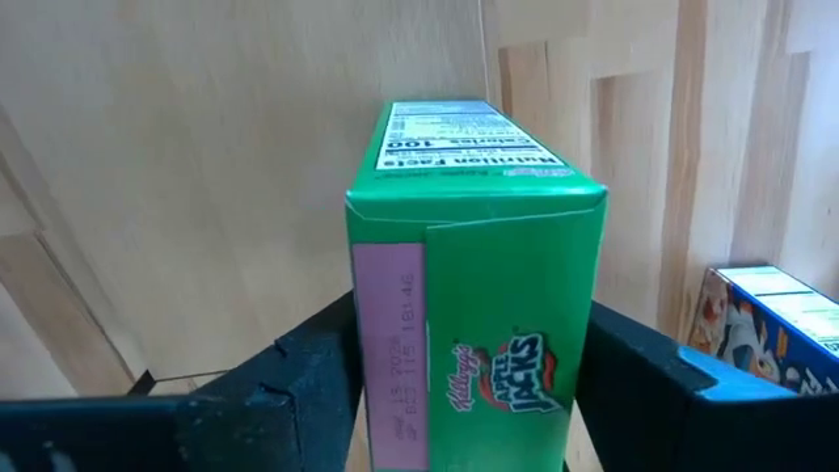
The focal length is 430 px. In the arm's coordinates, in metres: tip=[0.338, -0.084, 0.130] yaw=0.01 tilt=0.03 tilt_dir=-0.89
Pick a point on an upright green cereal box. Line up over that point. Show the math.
Upright green cereal box: at (473, 302)
Where the gripper would land: (467, 310)
Gap right in the picture: about -0.002 m
Gap up in the picture: about 0.019 m
Picture right, in the arm's axes = (cos(yaw), sin(yaw)) = (cos(0.01), sin(0.01)) = (1.000, 0.010)
Picture up, in the arm's axes = (-sin(yaw), cos(yaw)) = (-0.010, 1.000)
Move = gap right * picture right + gap up * picture up = -0.002 * (1.000, 0.010) + 0.019 * (-0.010, 1.000) = (-0.002, 0.019) m
New position = tip + move = (0.338, -0.084) + (-0.002, 0.019) = (0.336, -0.065) m
Length of the move = sqrt((-0.002)^2 + 0.019^2) = 0.019 m
Lined up before the move (within 0.02 m)? 0.019 < 0.02, so yes
